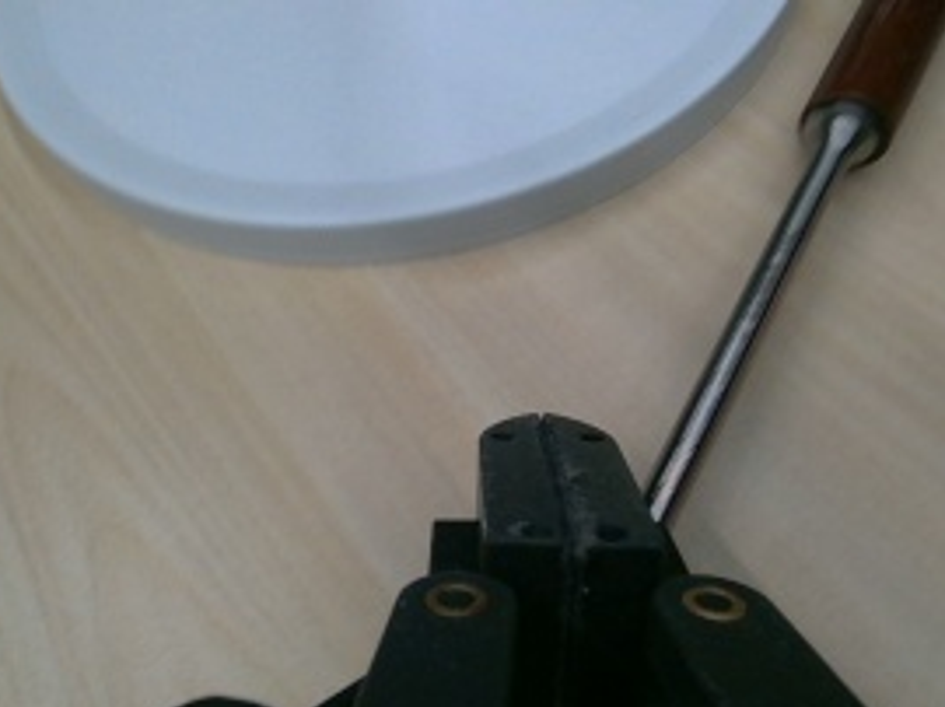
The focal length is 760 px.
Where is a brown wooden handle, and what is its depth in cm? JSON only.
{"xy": [876, 82], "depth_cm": 14.6}
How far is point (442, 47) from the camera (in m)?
0.170
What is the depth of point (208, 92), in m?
0.172
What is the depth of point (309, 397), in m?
0.149
